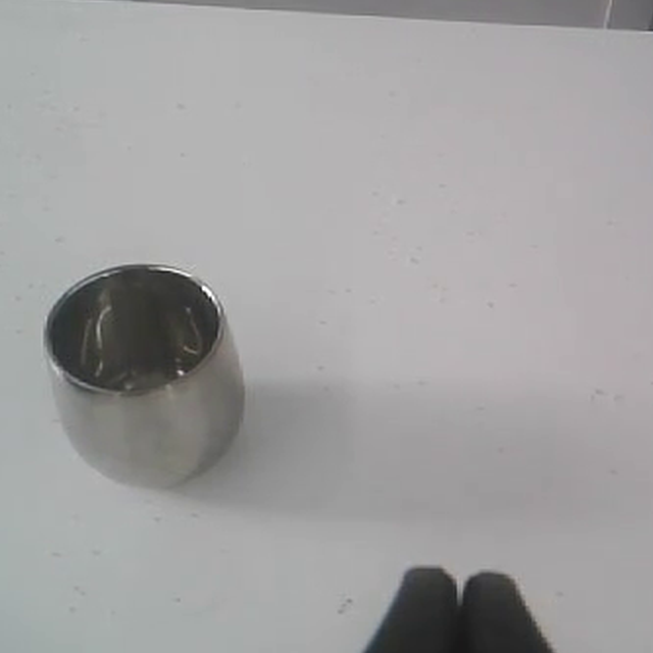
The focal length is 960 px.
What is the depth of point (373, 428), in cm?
45.1
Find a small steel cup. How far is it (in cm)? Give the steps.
Location: (138, 340)
Opposite edges: (114, 270), (177, 482)
Apparent size = √((177 - 114)² + (482 - 270)²) = 221 px
True size ≈ 9.1 cm
Distance = focal length × true size / apparent size = 960 × 9.1 / 221 = 39.5 cm
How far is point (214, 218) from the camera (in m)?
0.528
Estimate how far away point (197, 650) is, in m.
0.380
